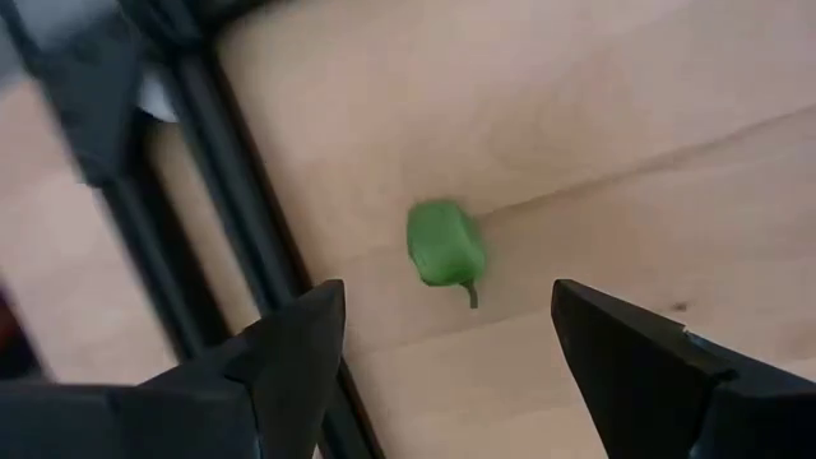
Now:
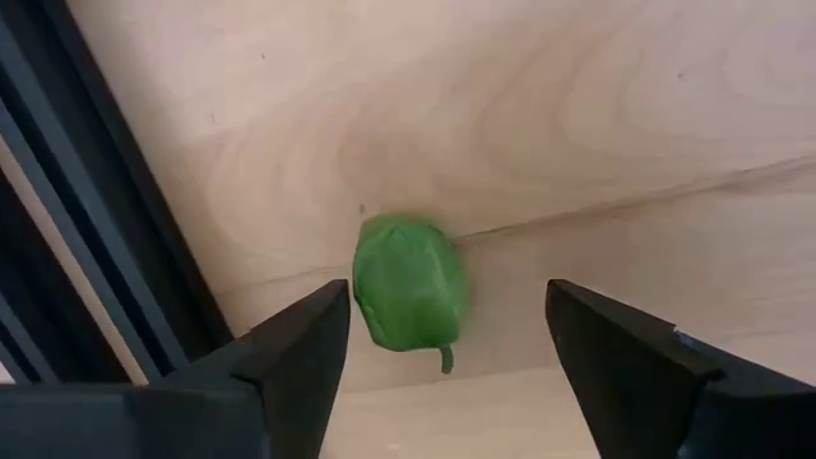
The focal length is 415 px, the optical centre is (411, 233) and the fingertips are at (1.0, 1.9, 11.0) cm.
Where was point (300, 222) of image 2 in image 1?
[371, 213]
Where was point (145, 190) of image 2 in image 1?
[272, 200]
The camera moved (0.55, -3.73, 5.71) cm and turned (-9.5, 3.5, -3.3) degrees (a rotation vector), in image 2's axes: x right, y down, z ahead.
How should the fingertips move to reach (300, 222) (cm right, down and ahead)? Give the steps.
Match in image 1: (371, 213)
Lens distortion: small
With the camera's turn undone = (371, 213) rotated by (9.5, -3.5, 3.3) degrees = (347, 139)
Disparity in y = 139 - 222 = -83 px
Pixels from centre = 139 - 233 = -94 px
Depth = (focal length × move down - pixels from centre × move ahead) / disparity = (415 × (-3.73) - (-94) × 5.71) / (-83) = (-1547.95 - (-536.74)) / (-83) = -1011.21 / (-83) = 12.2 cm
Right of the camera = (x - centre x) × depth / focal length = (300 - 411) × 12.2 / 415 = -3.3 cm
Down from the camera = (y - centre y) × depth / focal length = (222 - 233) × 12.2 / 415 = -0.3 cm
From the fingertips = (right, down, depth) - fingertips = (-3.3, -0.3, 12.2) - (1.0, 1.9, 11.0) = (-4.3, -2.2, 1.2) cm
Between the fingers? no
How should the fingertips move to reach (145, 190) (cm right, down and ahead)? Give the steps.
Match in image 1: (272, 200)
Lens distortion: small
With the camera's turn undone = (272, 200) rotated by (9.5, -3.5, 3.3) degrees = (243, 118)
Disparity in x = 243 - 145 = 98 px
Pixels from centre = 243 - 411 = -168 px
Depth = (focal length × move right - pixels from centre × move ahead) / disparity = (415 × 0.55 - (-168) × 5.71) / 98 = (228.25 - (-959.28)) / 98 = 1187.53 / 98 = 12.1 cm
Right of the camera = (x - centre x) × depth / focal length = (145 - 411) × 12.1 / 415 = -7.8 cm
Down from the camera = (y - centre y) × depth / focal length = (190 - 233) × 12.1 / 415 = -1.3 cm
From the fingertips = (right, down, depth) - fingertips = (-7.8, -1.3, 12.1) - (1.0, 1.9, 11.0) = (-8.8, -3.2, 1.1) cm
Between the fingers? no
